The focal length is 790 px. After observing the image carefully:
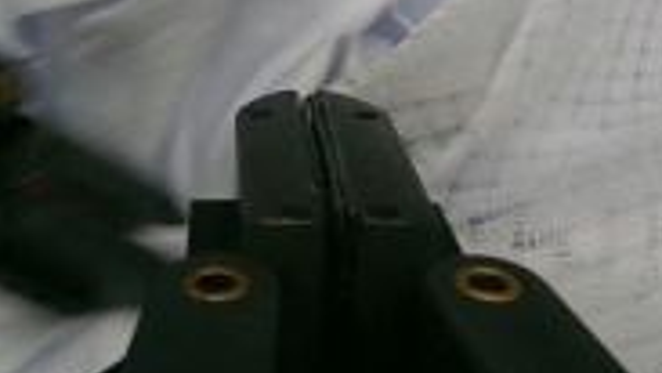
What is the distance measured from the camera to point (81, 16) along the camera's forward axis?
0.196 m

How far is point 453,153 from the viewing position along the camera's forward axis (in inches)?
8.63

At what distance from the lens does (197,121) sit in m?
0.200

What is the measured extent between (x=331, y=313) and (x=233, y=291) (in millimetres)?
17

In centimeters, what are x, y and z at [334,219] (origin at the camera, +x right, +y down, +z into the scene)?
(0.0, 0.3, 8.6)

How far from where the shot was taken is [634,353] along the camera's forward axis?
20.8 cm

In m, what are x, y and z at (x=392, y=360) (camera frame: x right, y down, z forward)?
(0.006, 0.018, 0.085)

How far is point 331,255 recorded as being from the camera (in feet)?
0.281

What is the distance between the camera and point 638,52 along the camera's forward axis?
0.243 m

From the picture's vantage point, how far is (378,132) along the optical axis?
0.102 metres

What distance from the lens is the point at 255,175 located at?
90mm

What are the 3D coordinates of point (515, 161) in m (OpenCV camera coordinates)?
(0.050, -0.007, 0.224)

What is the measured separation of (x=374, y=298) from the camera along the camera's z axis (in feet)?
0.273

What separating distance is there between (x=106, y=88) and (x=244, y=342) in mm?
145

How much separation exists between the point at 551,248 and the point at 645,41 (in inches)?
3.01

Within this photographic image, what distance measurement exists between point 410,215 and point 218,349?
0.027 metres
